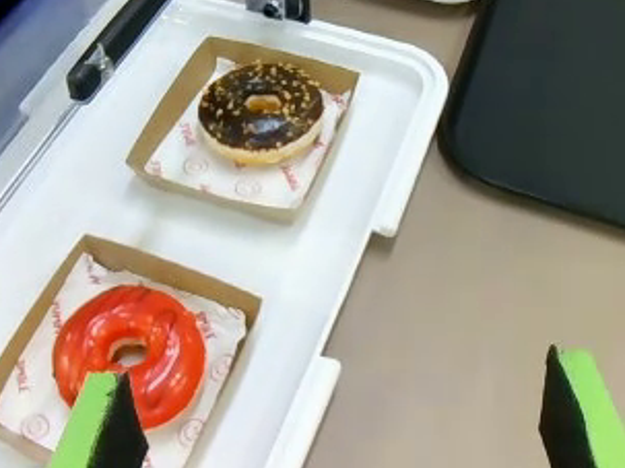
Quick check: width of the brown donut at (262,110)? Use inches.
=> 3.6 inches
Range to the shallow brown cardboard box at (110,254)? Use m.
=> 0.478 metres
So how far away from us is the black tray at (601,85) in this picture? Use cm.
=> 60.6 centimetres
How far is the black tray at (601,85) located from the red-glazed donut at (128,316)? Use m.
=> 0.436 metres
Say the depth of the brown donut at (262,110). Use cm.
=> 55.0 centimetres
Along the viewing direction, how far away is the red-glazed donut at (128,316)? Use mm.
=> 433 millimetres
